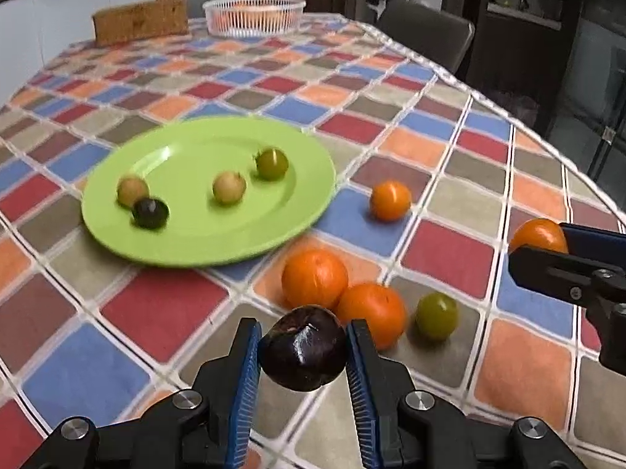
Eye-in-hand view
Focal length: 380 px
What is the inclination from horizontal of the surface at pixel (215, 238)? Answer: Roughly 19 deg
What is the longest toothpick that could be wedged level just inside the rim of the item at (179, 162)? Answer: Roughly 19.6 centimetres
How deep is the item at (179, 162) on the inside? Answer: Roughly 1.6 centimetres
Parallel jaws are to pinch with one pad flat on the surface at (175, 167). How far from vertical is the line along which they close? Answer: Roughly 2 deg
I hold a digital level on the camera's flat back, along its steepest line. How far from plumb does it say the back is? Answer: Roughly 42 deg
